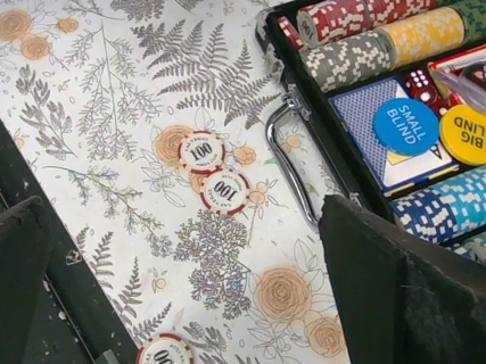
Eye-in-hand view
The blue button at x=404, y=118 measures 0.050 m across.
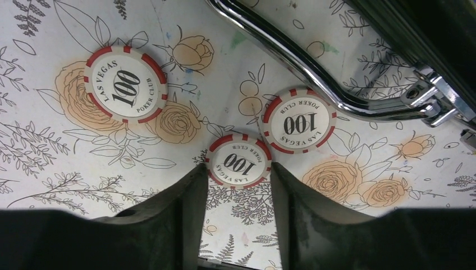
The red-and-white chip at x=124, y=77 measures 0.039 m across.
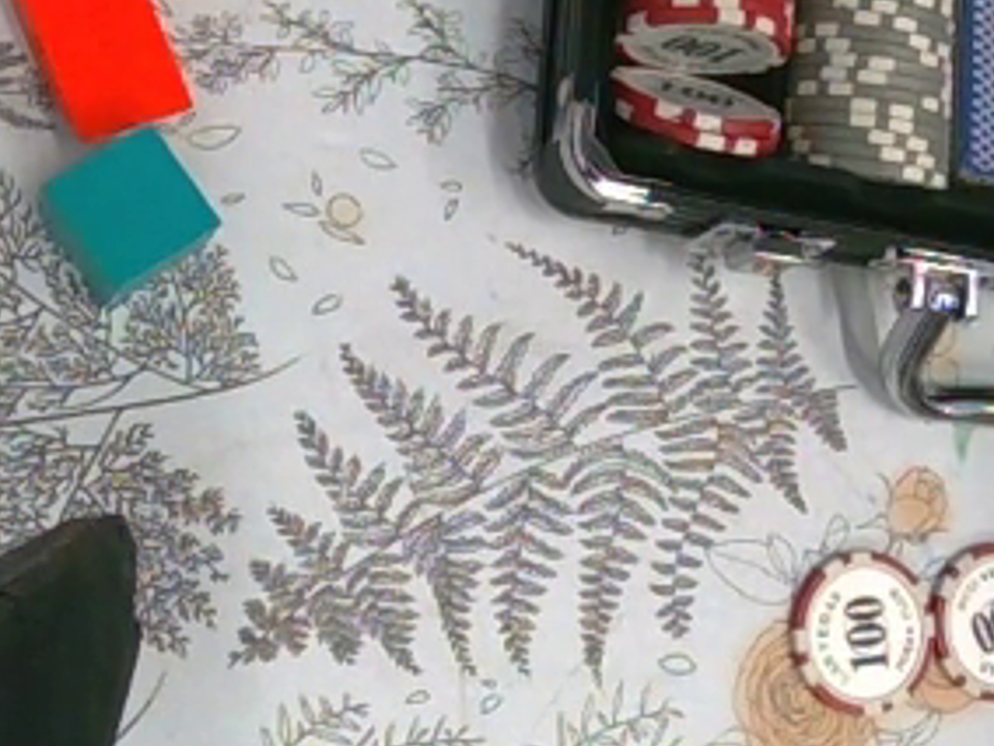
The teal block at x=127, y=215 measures 0.027 m across.
